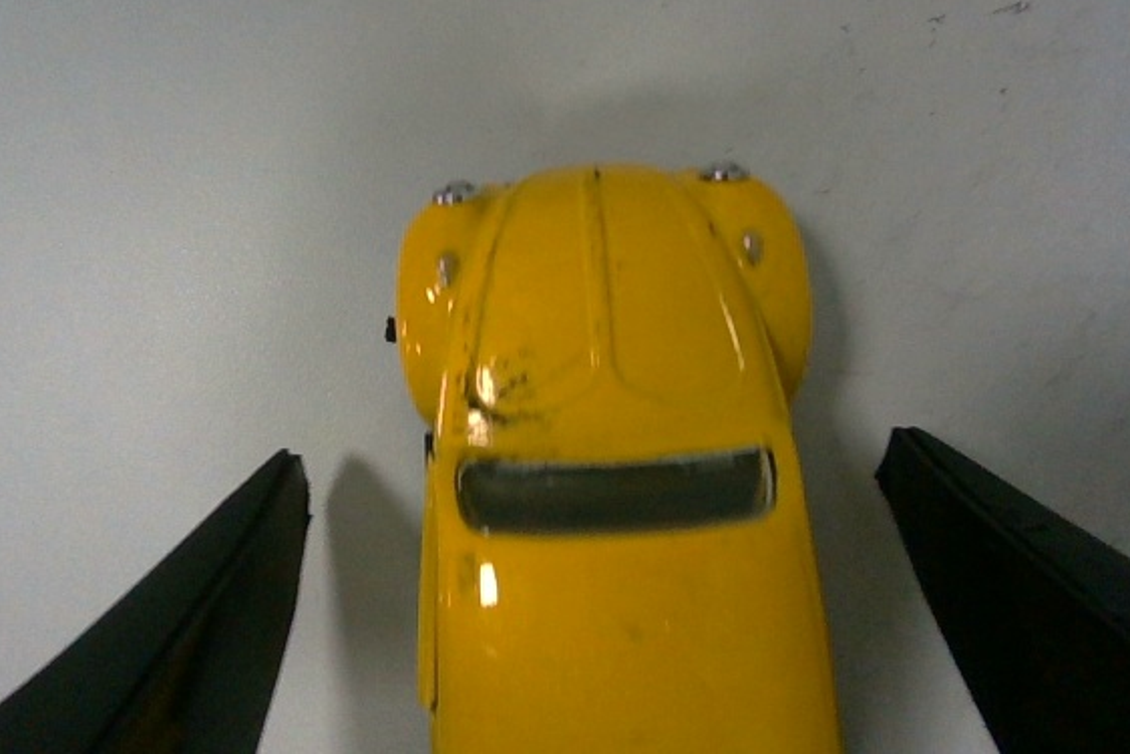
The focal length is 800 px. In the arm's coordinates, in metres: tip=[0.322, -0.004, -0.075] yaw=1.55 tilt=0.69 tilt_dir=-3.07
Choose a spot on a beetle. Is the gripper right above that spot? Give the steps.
Beetle: pixel (608, 455)
Spot straight below the gripper: (560, 460)
Error right in the picture ≈ 0.005 m
Error up in the picture ≈ 0.002 m
Picture right, in the arm's axes = (cos(yaw), sin(yaw)) = (cos(1.55), sin(1.55)) = (0.021, 1.000)
Picture up, in the arm's axes = (-sin(yaw), cos(yaw)) = (-1.000, 0.021)
Move = error right × picture right + error up × picture up = 0.005 × (0.021, 1.000) + 0.002 × (-1.000, 0.021) = (-0.002, 0.005) m
New position = tip + move = (0.322, -0.004) + (-0.002, 0.005) = (0.320, 0.001) m
Distance to move = √((-0.002)² + 0.005²) = 0.005 m
Lined up (within 0.02 m)? 0.005 < 0.02, so yes
